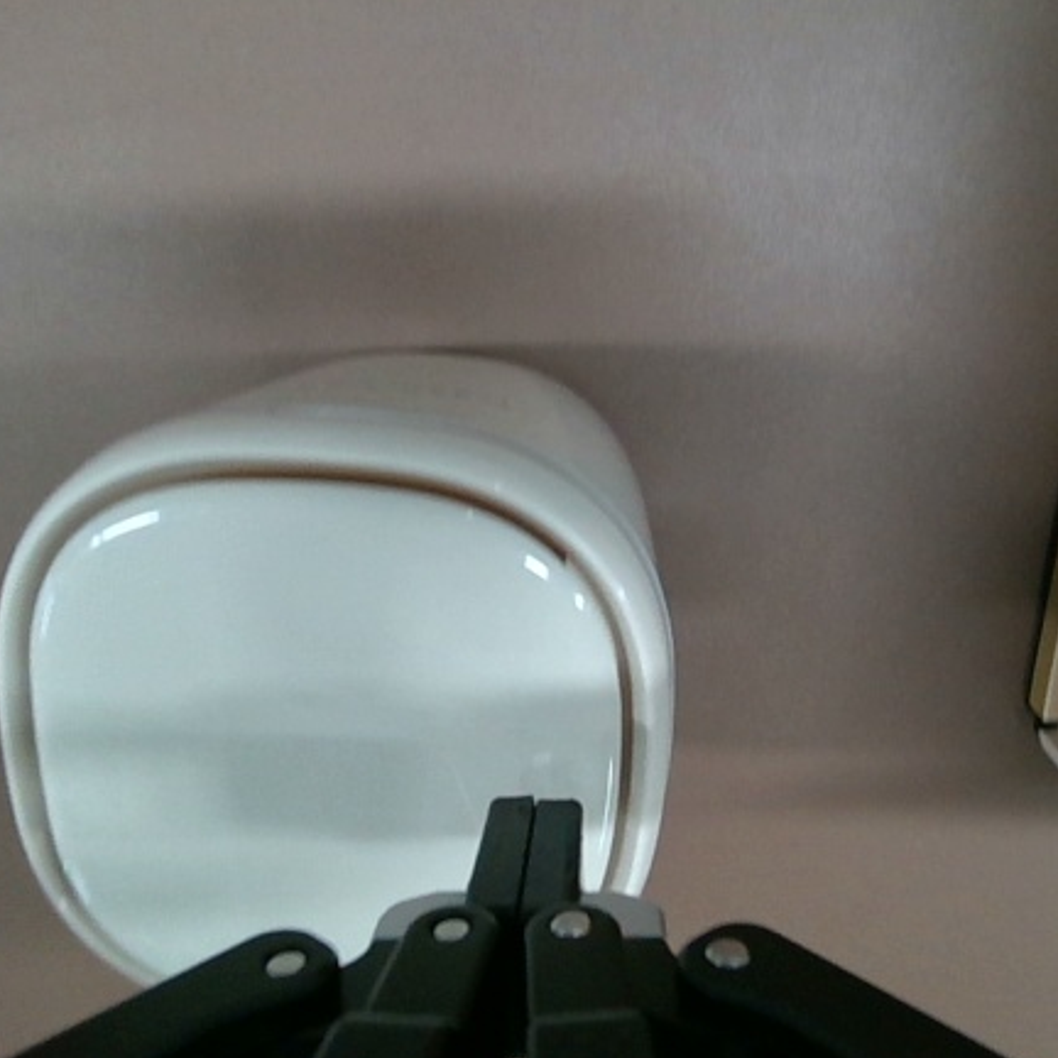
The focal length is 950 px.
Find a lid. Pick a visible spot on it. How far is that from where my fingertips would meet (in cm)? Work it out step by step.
Where the fingertips would meet: pixel (544, 828), depth ≈ 15.5 cm
Lid: pixel (295, 679), depth ≈ 17.3 cm
Ahead = object depth − fingertip depth = 17.3 − 15.5 = 1.8 cm
Right of the fingertips ≈ -4.7 cm
Down from the fingertips ≈ -2.1 cm
Distance = √(ahead² + right² + down²) = √(1.8² + (-4.7)² + (-2.1)²) = 5.5 cm
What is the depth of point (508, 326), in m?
0.29
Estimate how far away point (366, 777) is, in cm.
17.9
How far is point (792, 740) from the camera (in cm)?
33.0
